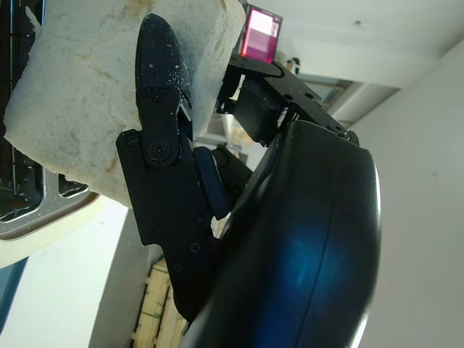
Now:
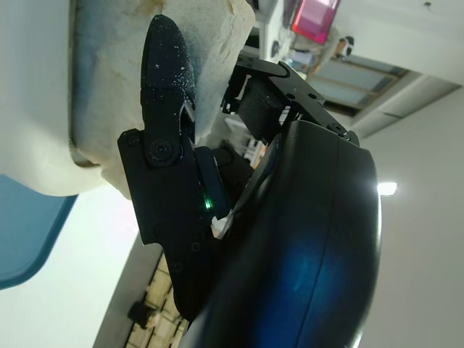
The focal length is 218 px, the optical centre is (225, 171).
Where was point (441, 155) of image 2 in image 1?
[393, 152]
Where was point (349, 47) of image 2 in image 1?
[296, 67]
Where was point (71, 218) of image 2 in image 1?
[26, 279]
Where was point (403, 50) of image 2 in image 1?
[343, 64]
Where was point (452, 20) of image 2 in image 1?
[381, 33]
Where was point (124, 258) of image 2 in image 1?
[94, 310]
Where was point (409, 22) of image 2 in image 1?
[344, 39]
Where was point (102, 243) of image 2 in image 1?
[66, 299]
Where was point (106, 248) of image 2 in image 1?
[72, 303]
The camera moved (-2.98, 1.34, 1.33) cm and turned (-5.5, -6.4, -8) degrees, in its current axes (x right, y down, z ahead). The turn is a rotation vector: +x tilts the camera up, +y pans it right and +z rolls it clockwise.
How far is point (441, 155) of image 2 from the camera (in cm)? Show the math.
In image 1: (393, 152)
Lens distortion: small
With the camera's turn undone = (393, 152) rotated by (5.5, 6.4, 8) degrees = (440, 156)
Parallax in x = 440 - 441 = -1 px, too small to triangulate
Estimated depth ≈ 250.4 cm
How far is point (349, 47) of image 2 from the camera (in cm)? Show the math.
In image 1: (296, 67)
Lens distortion: small
With the camera's turn undone = (296, 67) rotated by (5.5, 6.4, 8) degrees = (346, 48)
Parallax in x = 346 - 349 = -3 px, too small to triangulate
Estimated depth ≈ 277.6 cm
